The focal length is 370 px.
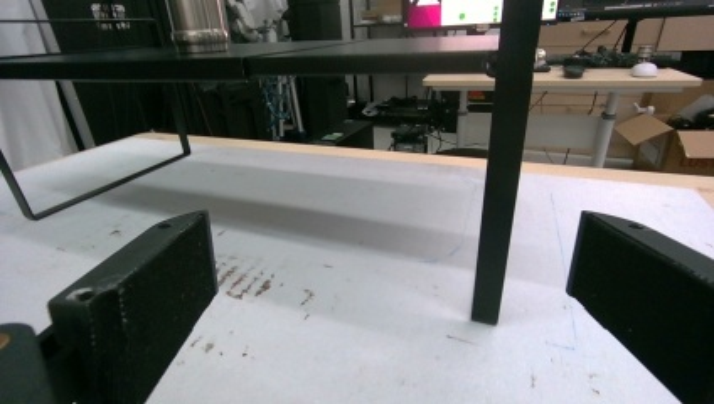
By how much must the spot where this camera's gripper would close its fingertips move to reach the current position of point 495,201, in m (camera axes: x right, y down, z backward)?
(0.058, -0.006, -0.063)

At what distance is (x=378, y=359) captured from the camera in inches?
7.60

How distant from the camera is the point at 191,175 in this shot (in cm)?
45.5

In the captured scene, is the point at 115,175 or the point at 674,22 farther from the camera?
the point at 674,22

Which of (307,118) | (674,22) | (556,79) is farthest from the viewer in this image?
(307,118)

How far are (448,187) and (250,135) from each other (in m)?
1.940

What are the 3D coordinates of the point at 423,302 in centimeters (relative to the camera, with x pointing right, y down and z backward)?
(4.2, 6.4, -23.0)

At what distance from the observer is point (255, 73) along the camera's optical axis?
0.202 m

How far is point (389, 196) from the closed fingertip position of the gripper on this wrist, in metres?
0.260

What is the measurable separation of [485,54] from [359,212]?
0.206m

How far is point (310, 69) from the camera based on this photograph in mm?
190

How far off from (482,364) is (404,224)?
0.486ft

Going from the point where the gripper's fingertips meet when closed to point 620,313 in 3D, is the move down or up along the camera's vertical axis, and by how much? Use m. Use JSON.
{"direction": "down", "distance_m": 0.018}

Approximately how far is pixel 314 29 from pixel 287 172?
2148 millimetres

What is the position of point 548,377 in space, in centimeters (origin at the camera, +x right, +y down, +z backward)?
(9.4, 8.7, -17.8)

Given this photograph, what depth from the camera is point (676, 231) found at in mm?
285

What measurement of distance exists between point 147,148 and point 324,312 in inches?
19.24

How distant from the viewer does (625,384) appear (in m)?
0.173

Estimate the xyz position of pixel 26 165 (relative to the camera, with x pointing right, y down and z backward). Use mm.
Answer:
(-1338, -142, -1470)

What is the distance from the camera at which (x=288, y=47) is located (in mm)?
269

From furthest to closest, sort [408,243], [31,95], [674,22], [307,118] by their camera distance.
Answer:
[307,118] > [674,22] > [31,95] > [408,243]

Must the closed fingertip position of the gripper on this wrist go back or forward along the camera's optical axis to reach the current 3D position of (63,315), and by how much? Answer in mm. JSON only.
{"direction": "back", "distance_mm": 60}

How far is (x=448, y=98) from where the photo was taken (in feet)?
8.611

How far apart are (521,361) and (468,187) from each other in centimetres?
21.8

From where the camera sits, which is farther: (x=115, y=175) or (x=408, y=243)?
(x=115, y=175)

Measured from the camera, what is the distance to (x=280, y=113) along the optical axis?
2.377 metres
